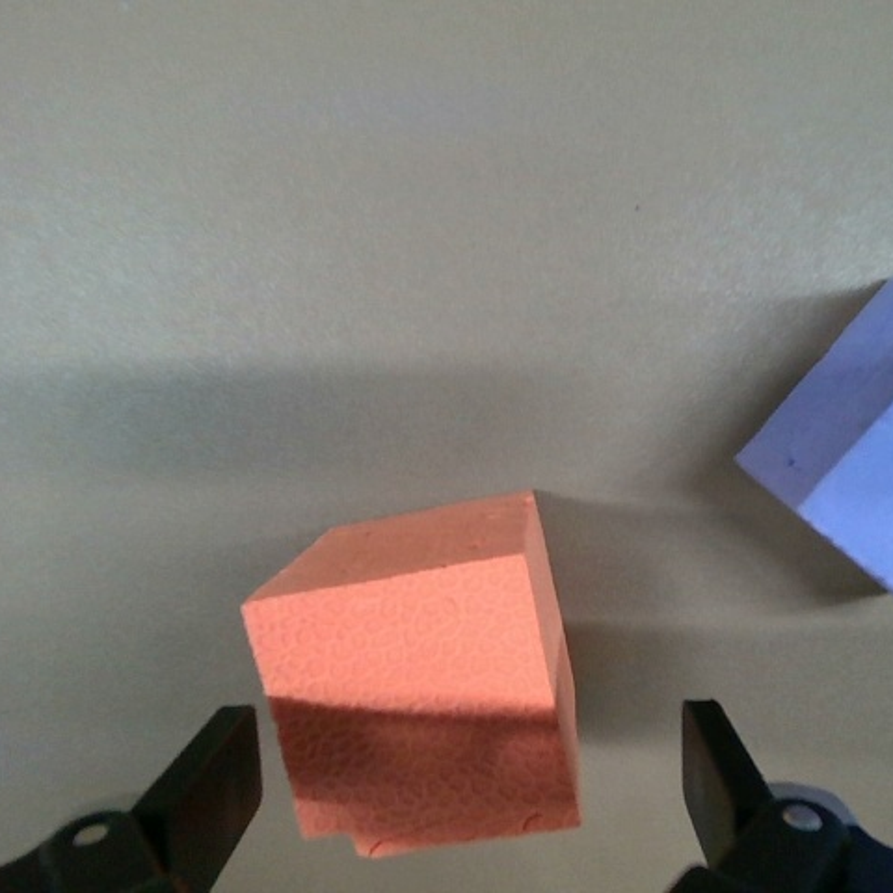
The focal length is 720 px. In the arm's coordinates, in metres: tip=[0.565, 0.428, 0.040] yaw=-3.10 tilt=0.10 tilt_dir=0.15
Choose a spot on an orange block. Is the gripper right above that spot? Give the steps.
Orange block: at (410, 637)
Spot straight below the gripper: (472, 711)
Error right in the picture: about -0.008 m
Error up in the picture: about 0.025 m
Picture right, in the arm's axes = (cos(yaw), sin(yaw)) = (cos(-3.10), sin(-3.10)) = (-0.999, -0.042)
Picture up, in the arm's axes = (-sin(yaw), cos(yaw)) = (0.042, -0.999)
Move = error right * picture right + error up * picture up = -0.008 * (-0.999, -0.042) + 0.025 * (0.042, -0.999) = (0.009, -0.025) m
Goal = tip + move = (0.565, 0.428) + (0.009, -0.025) = (0.574, 0.403) m
Distance to move = sqrt(0.009^2 + (-0.025)^2) = 0.027 m
Lined up (within 0.02 m)? 0.027 >= 0.02, so no
